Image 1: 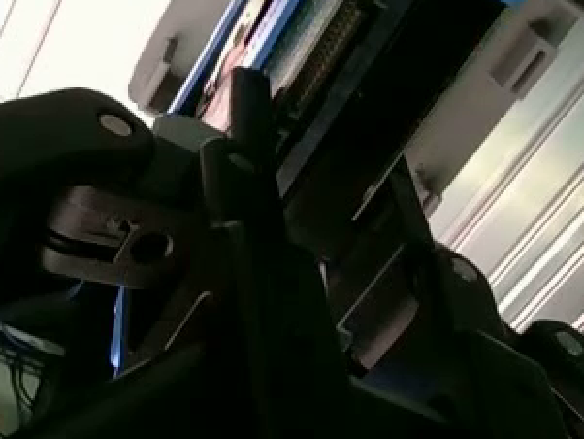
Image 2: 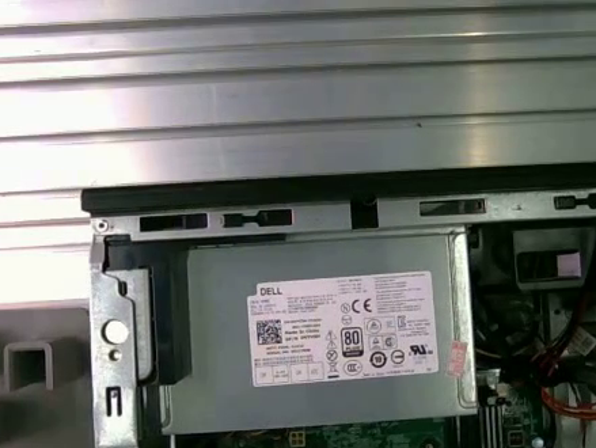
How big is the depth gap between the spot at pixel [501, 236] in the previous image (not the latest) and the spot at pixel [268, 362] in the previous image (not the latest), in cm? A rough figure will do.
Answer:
That's about 45 cm.
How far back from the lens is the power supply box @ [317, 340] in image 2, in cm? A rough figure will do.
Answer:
Depth: 22 cm.
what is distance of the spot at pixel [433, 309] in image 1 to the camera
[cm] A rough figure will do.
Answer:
Estimated at 12 cm.
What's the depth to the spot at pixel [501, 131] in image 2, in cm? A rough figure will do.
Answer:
The depth is 39 cm.
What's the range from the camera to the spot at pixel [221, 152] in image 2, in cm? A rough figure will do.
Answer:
Approximately 39 cm.
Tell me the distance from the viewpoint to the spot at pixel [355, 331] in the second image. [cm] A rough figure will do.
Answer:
22 cm or so.
